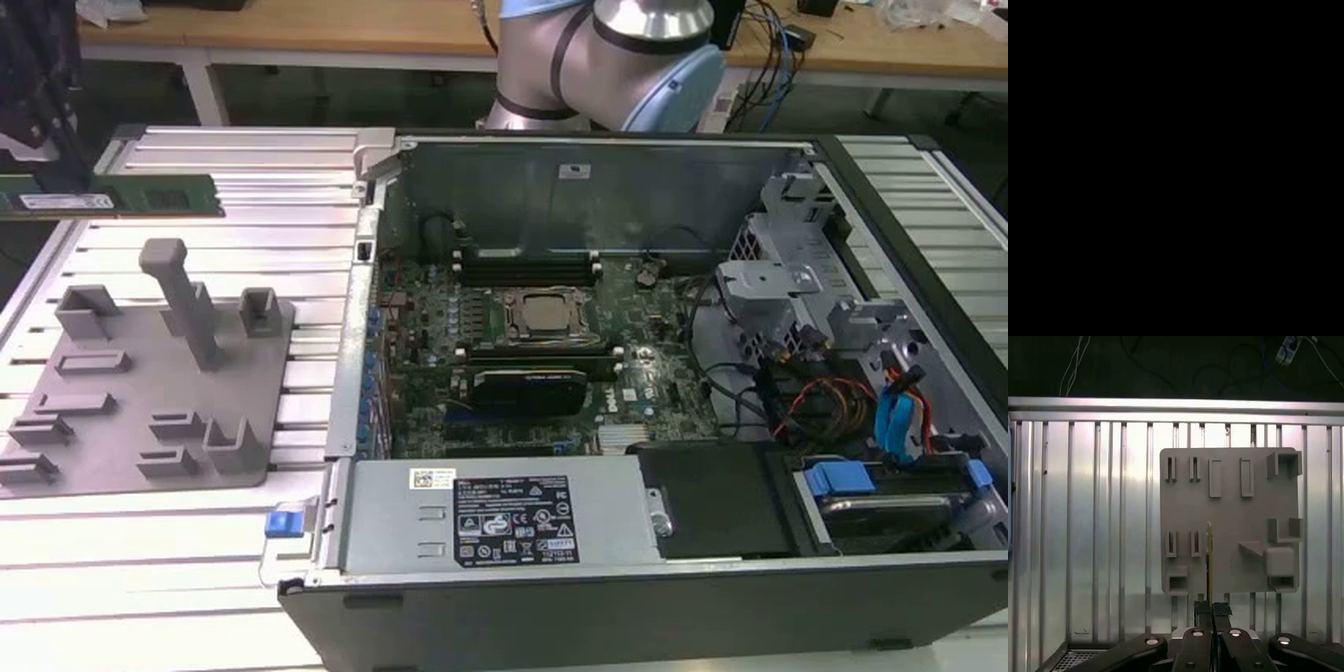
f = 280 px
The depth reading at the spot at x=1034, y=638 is 16.6 inches.
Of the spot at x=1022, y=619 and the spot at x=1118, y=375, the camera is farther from the spot at x=1118, y=375.
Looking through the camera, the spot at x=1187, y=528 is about 16.3 inches away.
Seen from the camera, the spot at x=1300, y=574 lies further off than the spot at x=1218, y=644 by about 11.4 inches.
